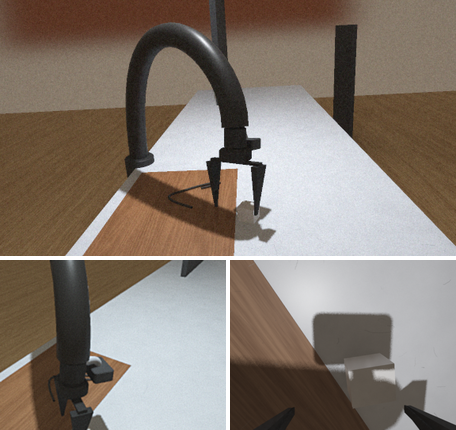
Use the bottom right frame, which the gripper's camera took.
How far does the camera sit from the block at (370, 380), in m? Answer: 0.109 m
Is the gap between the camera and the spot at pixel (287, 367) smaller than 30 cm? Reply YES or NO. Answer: YES
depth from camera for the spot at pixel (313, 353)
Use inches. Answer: 5.1 in
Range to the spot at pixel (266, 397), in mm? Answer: 134 mm
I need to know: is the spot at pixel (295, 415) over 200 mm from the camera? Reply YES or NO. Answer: NO
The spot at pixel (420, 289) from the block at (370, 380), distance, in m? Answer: 0.096 m
